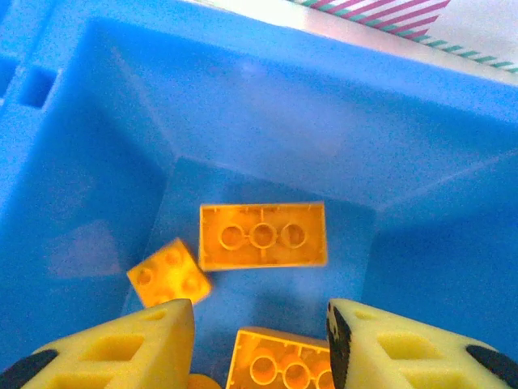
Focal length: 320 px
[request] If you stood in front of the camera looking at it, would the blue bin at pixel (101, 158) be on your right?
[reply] yes
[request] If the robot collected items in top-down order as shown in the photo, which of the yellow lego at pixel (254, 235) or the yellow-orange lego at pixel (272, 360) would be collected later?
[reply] the yellow-orange lego
